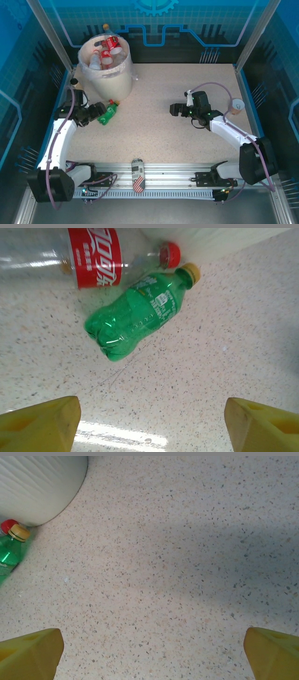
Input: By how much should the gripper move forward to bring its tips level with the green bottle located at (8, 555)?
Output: around 24.7 centimetres
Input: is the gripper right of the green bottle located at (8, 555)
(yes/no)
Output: yes
